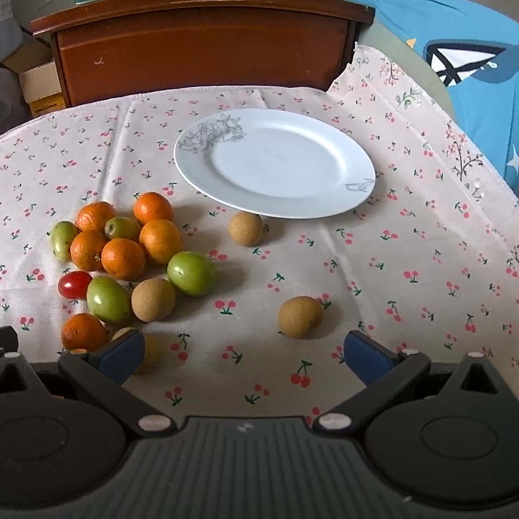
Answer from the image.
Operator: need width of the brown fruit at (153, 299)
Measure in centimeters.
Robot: The width across the brown fruit at (153, 299) works out to 3.1 centimeters.
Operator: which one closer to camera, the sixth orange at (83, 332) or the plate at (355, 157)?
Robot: The sixth orange at (83, 332) and the plate at (355, 157) differ in depth, and the closer of them is the sixth orange.
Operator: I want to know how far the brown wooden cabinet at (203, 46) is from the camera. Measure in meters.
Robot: Measured from the camera, the brown wooden cabinet at (203, 46) is 0.357 meters away.
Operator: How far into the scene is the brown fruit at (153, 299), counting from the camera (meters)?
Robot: In this image, the depth of the brown fruit at (153, 299) is roughly 0.185 meters.
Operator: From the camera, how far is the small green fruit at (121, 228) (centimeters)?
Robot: The estimated depth of the small green fruit at (121, 228) from the camera is 21.5 centimeters.
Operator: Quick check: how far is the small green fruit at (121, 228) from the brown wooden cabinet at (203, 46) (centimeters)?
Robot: The straight-line distance between the small green fruit at (121, 228) and the brown wooden cabinet at (203, 46) is 31.7 centimeters.
